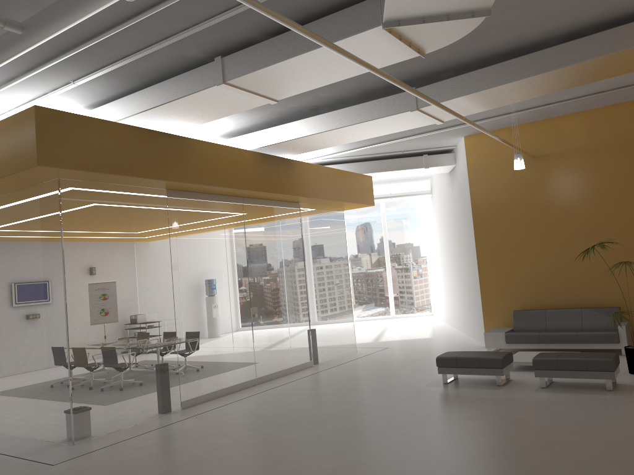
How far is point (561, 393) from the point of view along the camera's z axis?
7.11 metres

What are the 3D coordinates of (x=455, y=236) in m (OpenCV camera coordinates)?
(3.50, -0.02, 13.83)

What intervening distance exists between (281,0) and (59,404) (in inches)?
214

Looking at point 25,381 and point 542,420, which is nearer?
point 542,420

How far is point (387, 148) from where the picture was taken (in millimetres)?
12403

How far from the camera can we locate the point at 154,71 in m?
6.85

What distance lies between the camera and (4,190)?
24.0ft

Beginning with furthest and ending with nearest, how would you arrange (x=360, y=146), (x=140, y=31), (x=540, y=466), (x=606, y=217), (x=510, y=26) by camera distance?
1. (x=360, y=146)
2. (x=606, y=217)
3. (x=510, y=26)
4. (x=140, y=31)
5. (x=540, y=466)

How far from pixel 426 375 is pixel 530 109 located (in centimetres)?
517

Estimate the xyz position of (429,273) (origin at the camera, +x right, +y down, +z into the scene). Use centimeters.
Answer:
(399, 126, 1940)

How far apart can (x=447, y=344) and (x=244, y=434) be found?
22.6ft

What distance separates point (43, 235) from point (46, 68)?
6.77ft

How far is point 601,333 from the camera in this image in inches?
370

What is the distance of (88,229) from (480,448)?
535 centimetres

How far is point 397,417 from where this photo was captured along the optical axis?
21.8 feet

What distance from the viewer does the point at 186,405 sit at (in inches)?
321

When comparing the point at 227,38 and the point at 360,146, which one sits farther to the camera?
the point at 360,146

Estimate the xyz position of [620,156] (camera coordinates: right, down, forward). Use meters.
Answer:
(5.64, -1.50, 10.19)

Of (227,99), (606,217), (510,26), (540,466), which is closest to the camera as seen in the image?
(540,466)

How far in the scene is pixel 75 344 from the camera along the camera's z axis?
682 cm

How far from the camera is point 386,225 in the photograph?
65.2 feet

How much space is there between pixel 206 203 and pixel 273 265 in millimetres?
1954
